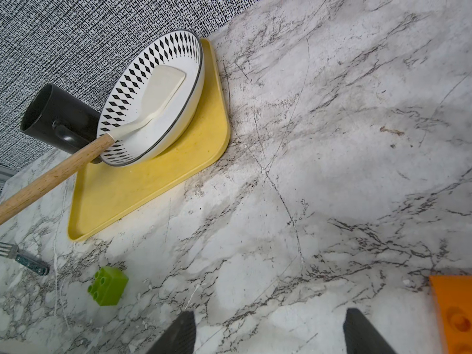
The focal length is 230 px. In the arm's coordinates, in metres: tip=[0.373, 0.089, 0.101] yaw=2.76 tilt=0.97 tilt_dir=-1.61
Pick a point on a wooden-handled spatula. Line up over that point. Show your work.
Wooden-handled spatula: at (166, 78)
Where the gripper would land: (322, 317)
Error right in the image: about -0.210 m
Error up in the image: about 0.310 m
Image right, in the arm's axes = (cos(yaw), sin(yaw)) = (cos(2.76), sin(2.76)) = (-0.928, 0.372)
Image up, in the arm's axes = (-sin(yaw), cos(yaw)) = (-0.372, -0.928)
Move = error right * image right + error up * image up = -0.210 * (-0.928, 0.372) + 0.310 * (-0.372, -0.928) = (0.080, -0.366) m
Goal = tip + move = (0.373, 0.089) + (0.080, -0.366) = (0.453, -0.277) m
Distance to move = sqrt(0.080^2 + (-0.366)^2) = 0.375 m
Lined up to begin with (within 0.02 m)? 0.375 >= 0.02, so no
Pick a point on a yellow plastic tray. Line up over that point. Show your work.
Yellow plastic tray: at (112, 190)
Where the gripper would land: (322, 317)
Error right in the image: about -0.314 m
Error up in the image: about 0.159 m
Image right, in the arm's axes = (cos(yaw), sin(yaw)) = (cos(2.76), sin(2.76)) = (-0.928, 0.372)
Image up, in the arm's axes = (-sin(yaw), cos(yaw)) = (-0.372, -0.928)
Move = error right * image right + error up * image up = -0.314 * (-0.928, 0.372) + 0.159 * (-0.372, -0.928) = (0.232, -0.264) m
Goal = tip + move = (0.373, 0.089) + (0.232, -0.264) = (0.605, -0.175) m
Distance to move = sqrt(0.232^2 + (-0.264)^2) = 0.351 m
Lined up to begin with (within 0.02 m)? 0.351 >= 0.02, so no
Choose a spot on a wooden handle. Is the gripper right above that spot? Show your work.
Wooden handle: at (29, 195)
Where the gripper would land: (322, 317)
Error right in the image: about -0.319 m
Error up in the image: about 0.118 m
Image right, in the arm's axes = (cos(yaw), sin(yaw)) = (cos(2.76), sin(2.76)) = (-0.928, 0.372)
Image up, in the arm's axes = (-sin(yaw), cos(yaw)) = (-0.372, -0.928)
Move = error right * image right + error up * image up = -0.319 * (-0.928, 0.372) + 0.118 * (-0.372, -0.928) = (0.252, -0.228) m
Goal = tip + move = (0.373, 0.089) + (0.252, -0.228) = (0.625, -0.139) m
Distance to move = sqrt(0.252^2 + (-0.228)^2) = 0.340 m
Lined up (within 0.02 m)? 0.340 >= 0.02, so no
